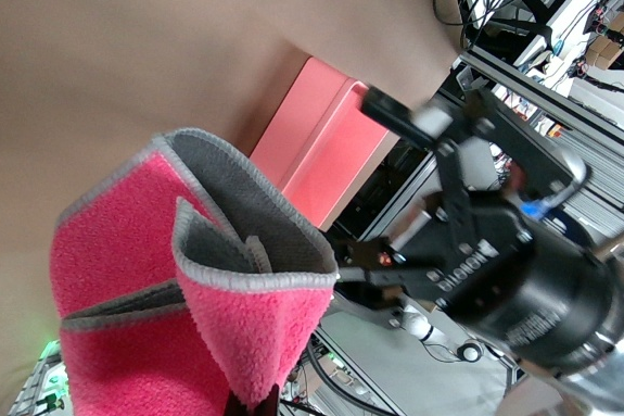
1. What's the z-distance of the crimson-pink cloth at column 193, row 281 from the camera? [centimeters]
The crimson-pink cloth at column 193, row 281 sits about 13.0 cm away.
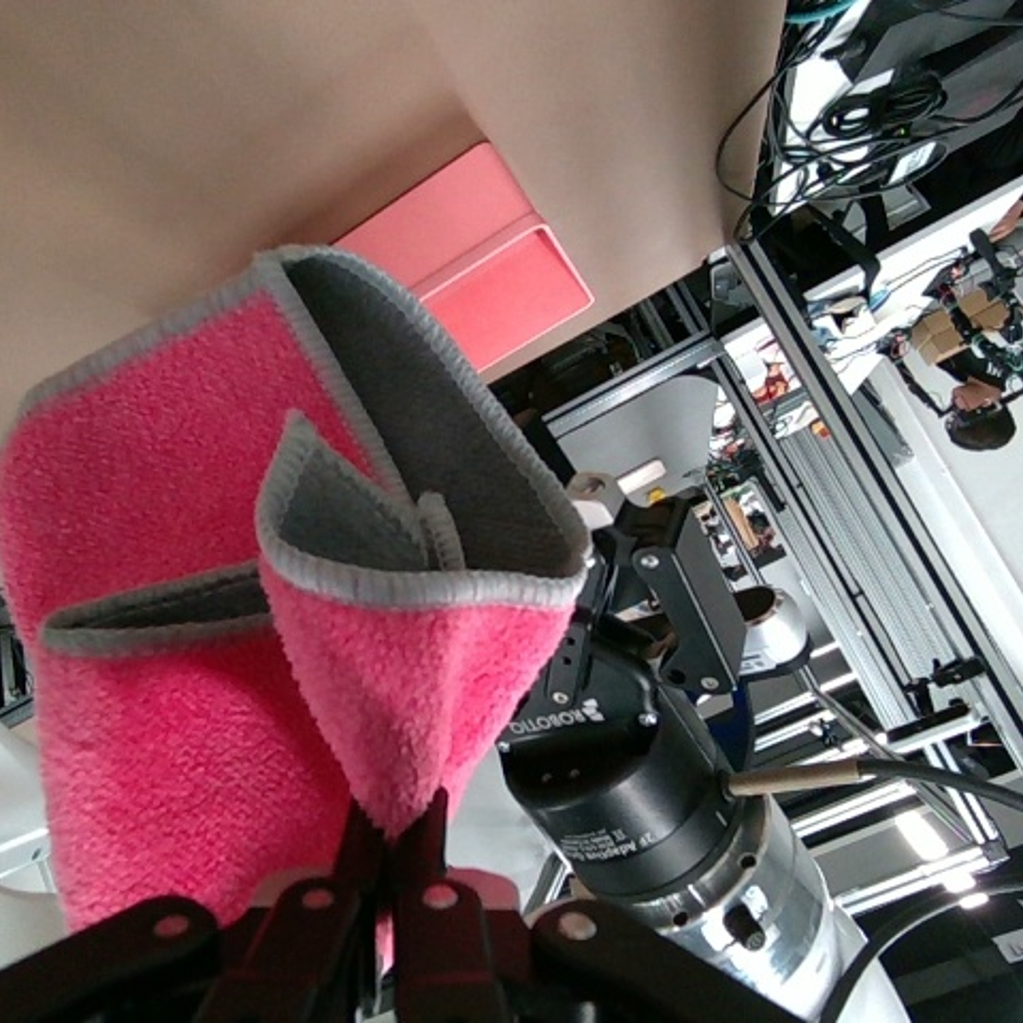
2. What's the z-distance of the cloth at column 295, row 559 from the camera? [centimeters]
The cloth at column 295, row 559 sits about 12.8 cm away.
